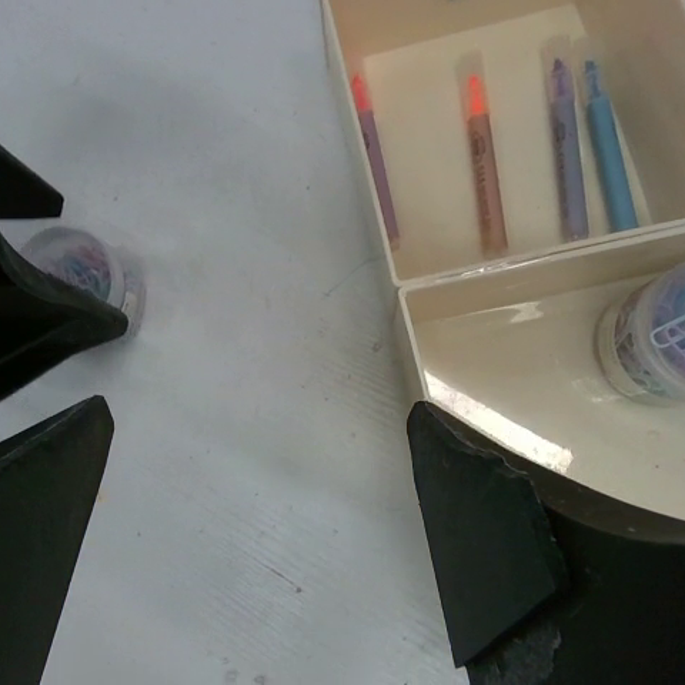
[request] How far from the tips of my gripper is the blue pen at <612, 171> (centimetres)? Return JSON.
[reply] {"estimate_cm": 24.8}
